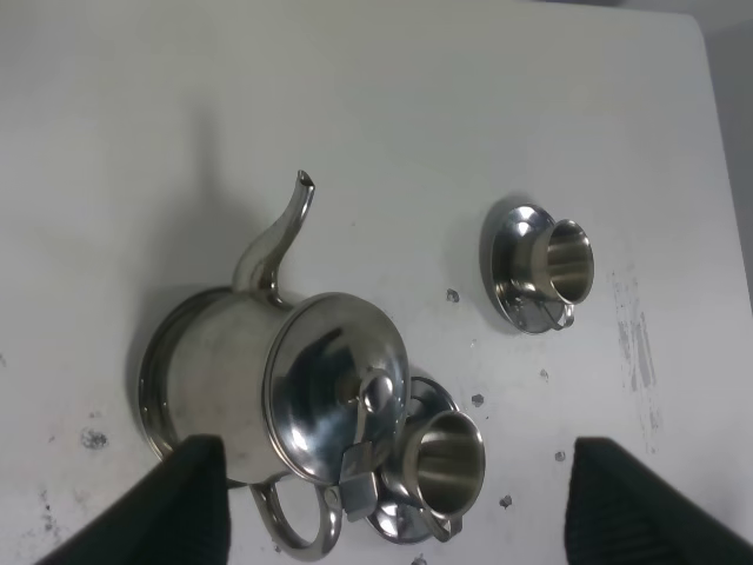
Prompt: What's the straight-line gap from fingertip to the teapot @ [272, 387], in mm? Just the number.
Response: 141

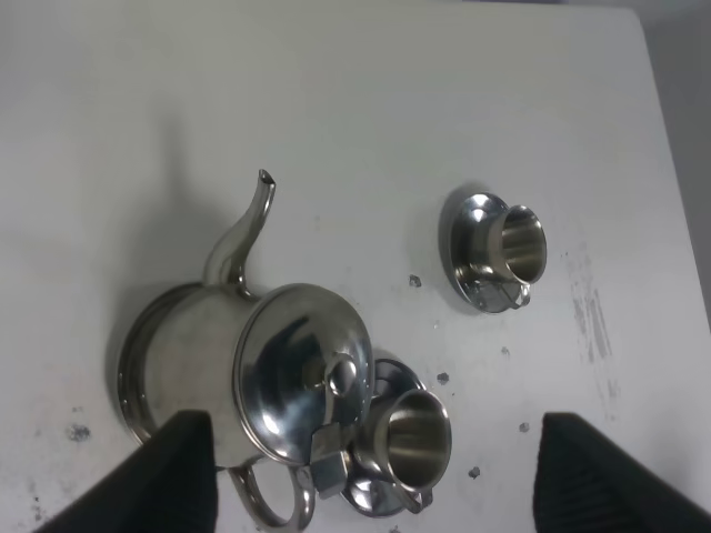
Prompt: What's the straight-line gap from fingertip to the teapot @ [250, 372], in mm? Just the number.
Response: 143

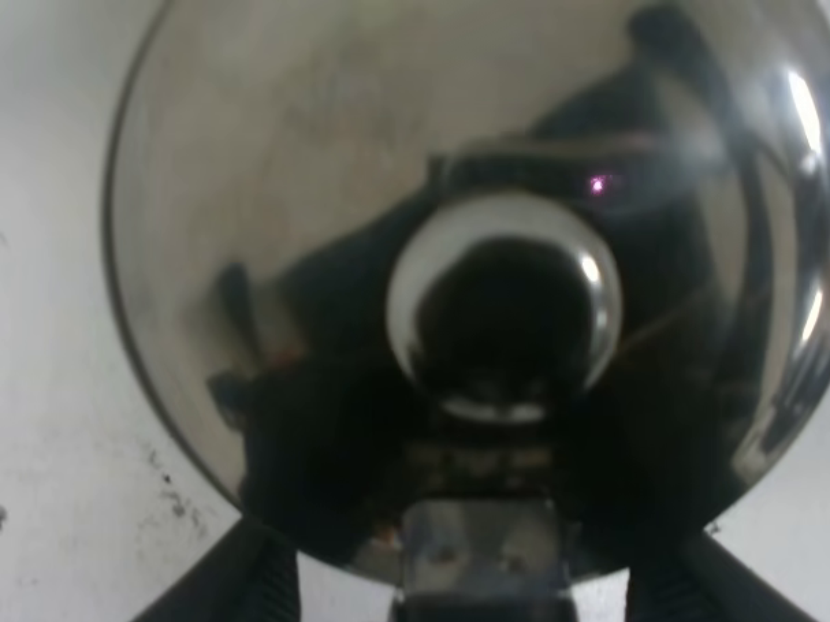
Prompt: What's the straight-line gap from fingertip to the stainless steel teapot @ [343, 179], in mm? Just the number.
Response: 67

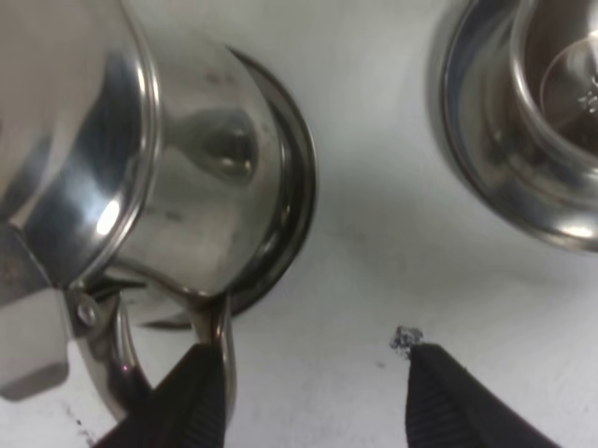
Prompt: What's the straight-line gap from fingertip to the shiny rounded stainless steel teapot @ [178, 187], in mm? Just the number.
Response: 49

